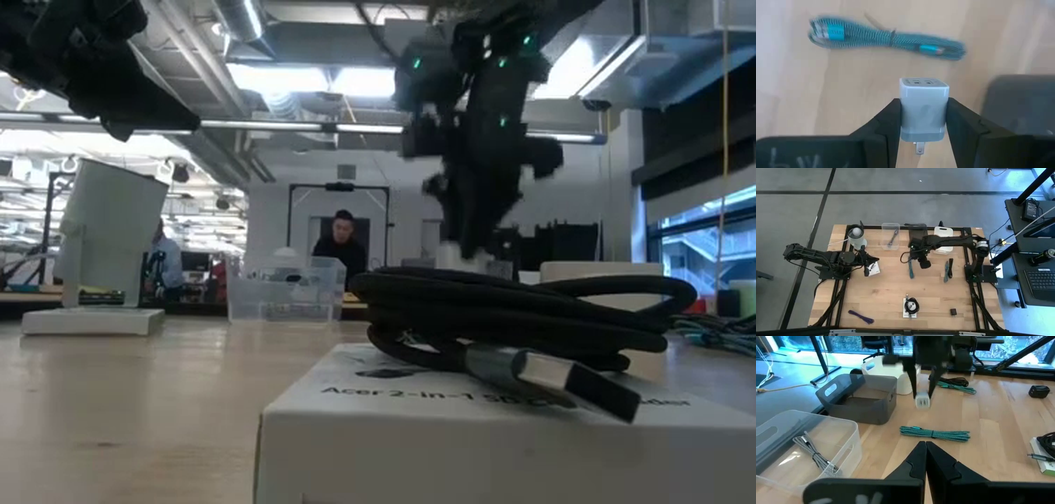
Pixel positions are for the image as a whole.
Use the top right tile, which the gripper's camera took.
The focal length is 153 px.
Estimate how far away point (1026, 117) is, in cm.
19.3
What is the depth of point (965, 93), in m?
0.186
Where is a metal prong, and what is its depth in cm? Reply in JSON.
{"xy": [919, 149], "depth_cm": 10.7}
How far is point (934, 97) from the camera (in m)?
0.094
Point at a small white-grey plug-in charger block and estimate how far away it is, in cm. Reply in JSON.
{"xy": [925, 112], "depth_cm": 9.6}
